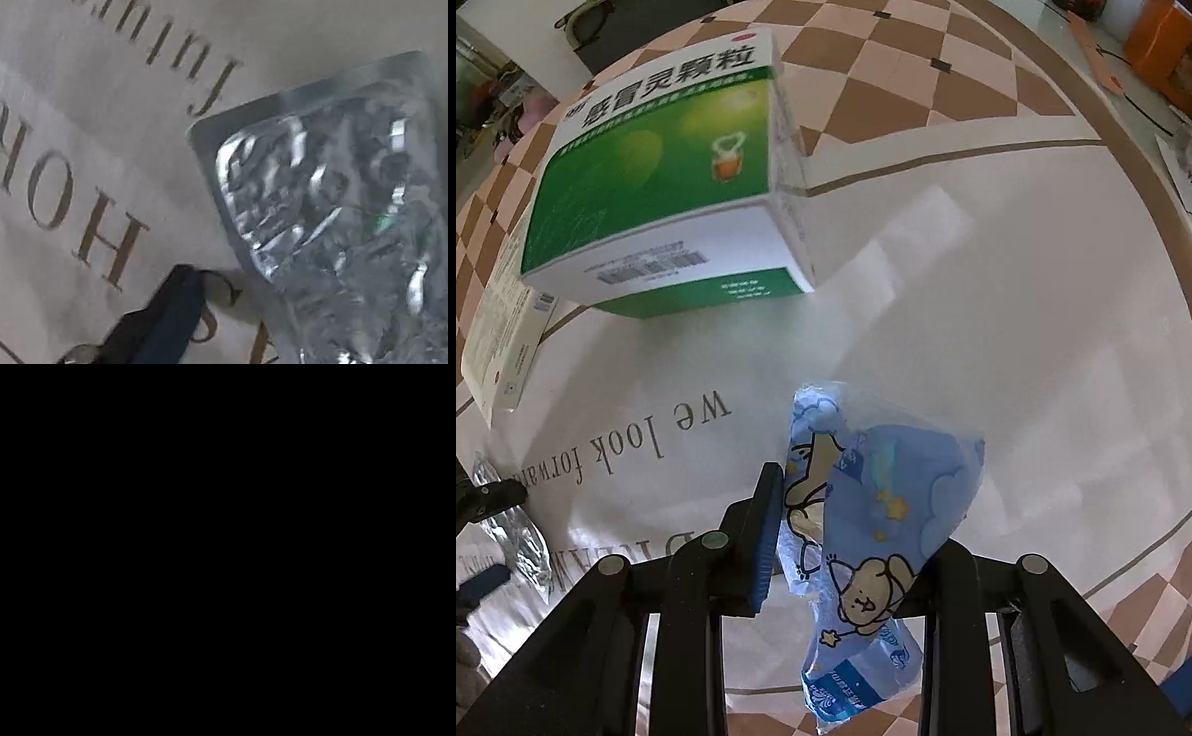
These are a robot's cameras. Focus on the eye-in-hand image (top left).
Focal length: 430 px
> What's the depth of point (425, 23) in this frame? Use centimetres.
12.6
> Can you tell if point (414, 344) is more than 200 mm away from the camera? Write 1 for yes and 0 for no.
0
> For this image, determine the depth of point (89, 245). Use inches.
7.3
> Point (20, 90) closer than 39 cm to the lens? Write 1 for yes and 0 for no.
1
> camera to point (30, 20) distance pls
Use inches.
7.1
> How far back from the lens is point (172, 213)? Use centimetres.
16.9
